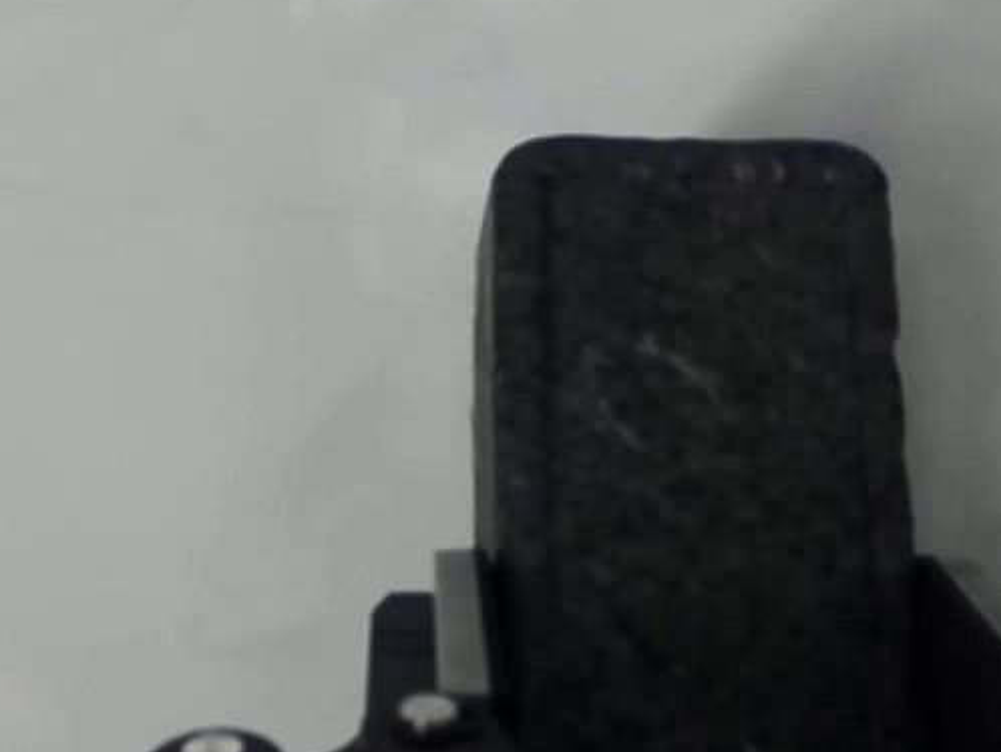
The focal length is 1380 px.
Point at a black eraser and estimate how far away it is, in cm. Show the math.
Pixel: (702, 389)
Opposite edges: (486, 563), (913, 525)
Span in pixels = √((913 - 486)² + (563 - 525)²) = 429 px
Actual span ≈ 4.9 cm
Depth = focal length · actual span / span in pixels = 1380 · 4.9 / 429 = 15.8 cm
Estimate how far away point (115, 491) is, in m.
0.218
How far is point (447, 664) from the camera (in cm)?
13.7
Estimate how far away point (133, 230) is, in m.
0.243
